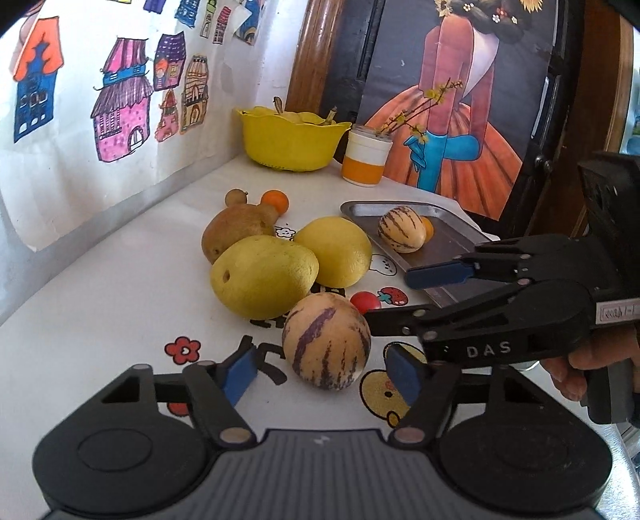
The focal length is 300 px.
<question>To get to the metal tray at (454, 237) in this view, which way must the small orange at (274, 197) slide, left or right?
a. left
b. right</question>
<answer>b</answer>
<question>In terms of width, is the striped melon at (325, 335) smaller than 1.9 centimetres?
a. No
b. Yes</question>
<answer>a</answer>
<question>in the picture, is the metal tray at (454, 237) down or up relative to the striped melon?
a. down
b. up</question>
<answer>b</answer>
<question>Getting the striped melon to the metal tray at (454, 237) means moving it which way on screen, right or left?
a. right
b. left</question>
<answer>a</answer>
